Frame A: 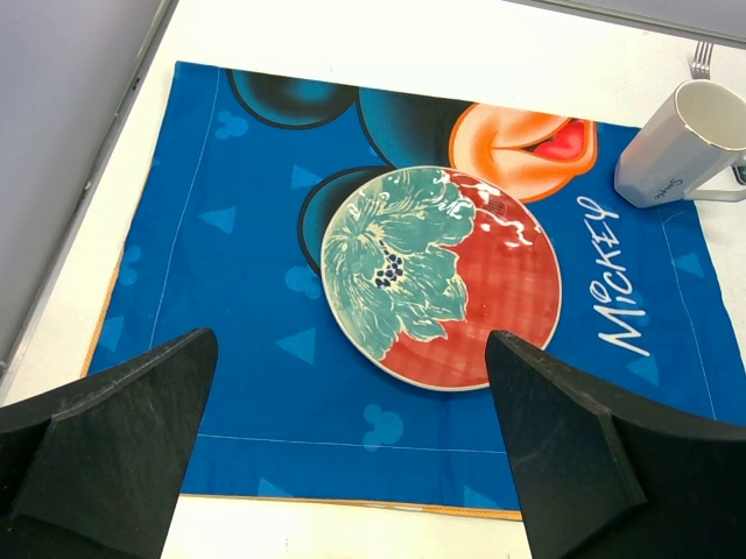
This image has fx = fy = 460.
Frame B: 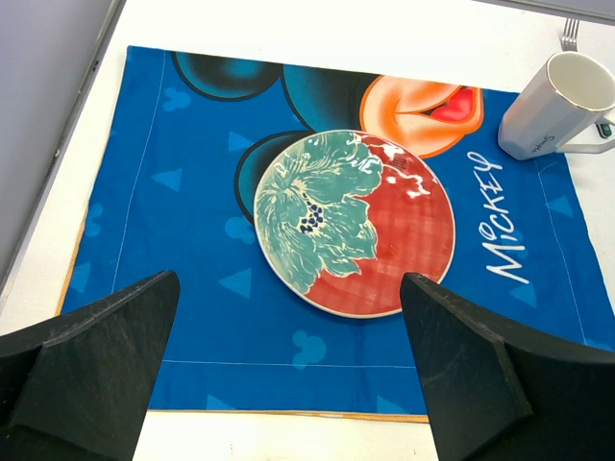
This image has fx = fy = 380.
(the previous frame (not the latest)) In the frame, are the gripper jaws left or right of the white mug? left
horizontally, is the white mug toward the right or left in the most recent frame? right
